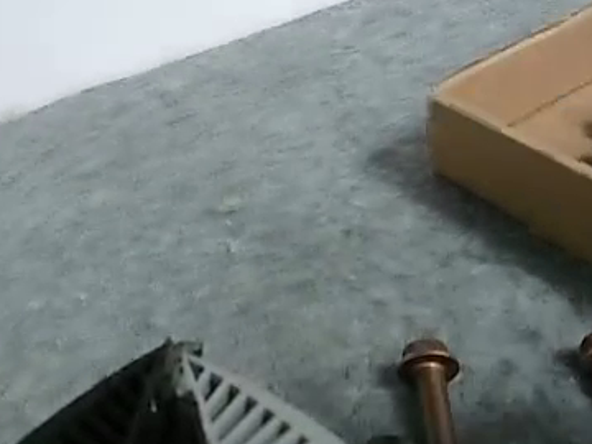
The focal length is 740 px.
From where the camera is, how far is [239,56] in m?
0.46

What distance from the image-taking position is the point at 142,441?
0.338 feet

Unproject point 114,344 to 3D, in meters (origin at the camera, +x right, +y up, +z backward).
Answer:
(-0.071, -0.048, -0.285)

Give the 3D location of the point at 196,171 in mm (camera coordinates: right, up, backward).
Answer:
(-50, 25, -372)

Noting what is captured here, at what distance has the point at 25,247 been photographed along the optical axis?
1.116 ft

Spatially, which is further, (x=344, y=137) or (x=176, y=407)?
(x=344, y=137)

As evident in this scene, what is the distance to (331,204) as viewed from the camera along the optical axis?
0.34 meters

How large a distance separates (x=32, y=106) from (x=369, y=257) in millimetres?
251

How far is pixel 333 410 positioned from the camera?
252mm

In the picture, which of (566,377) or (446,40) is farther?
(446,40)

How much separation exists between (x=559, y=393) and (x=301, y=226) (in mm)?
127

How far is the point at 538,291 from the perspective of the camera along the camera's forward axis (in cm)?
28.5

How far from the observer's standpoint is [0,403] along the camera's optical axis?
10.55 inches

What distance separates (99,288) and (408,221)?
0.445ft

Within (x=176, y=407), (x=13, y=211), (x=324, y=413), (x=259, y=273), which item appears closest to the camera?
(x=176, y=407)

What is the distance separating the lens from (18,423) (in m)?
0.26

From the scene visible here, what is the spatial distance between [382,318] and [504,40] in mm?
221

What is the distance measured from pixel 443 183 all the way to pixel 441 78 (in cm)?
9.4

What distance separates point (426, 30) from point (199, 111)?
146 mm

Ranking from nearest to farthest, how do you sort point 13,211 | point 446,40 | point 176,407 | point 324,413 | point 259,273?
point 176,407 < point 324,413 < point 259,273 < point 13,211 < point 446,40

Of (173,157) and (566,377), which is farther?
(173,157)

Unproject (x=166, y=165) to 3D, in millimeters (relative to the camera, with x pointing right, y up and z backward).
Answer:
(-66, 29, -379)

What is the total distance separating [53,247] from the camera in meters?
0.34
